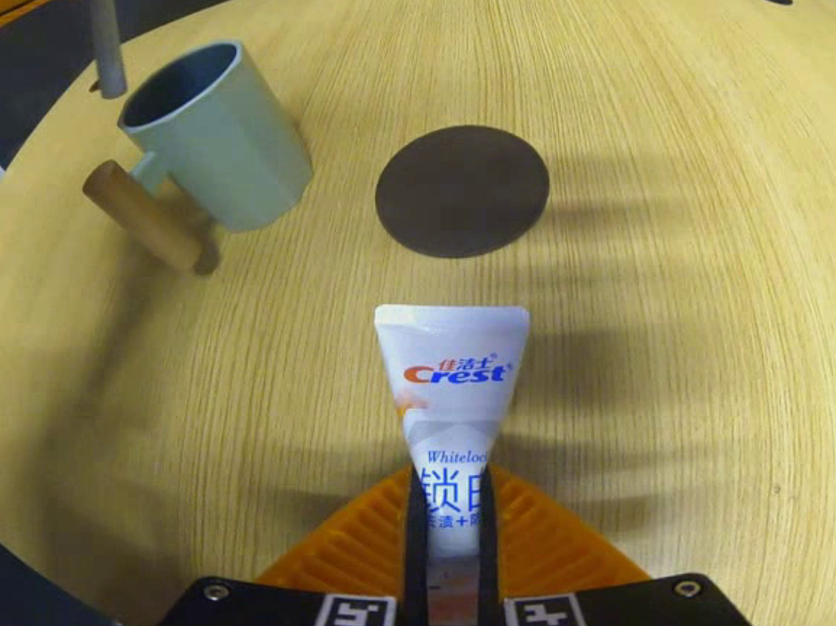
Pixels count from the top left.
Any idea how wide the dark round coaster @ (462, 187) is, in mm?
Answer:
Something like 88 millimetres.
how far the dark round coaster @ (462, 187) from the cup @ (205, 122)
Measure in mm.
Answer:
Close to 129 millimetres.
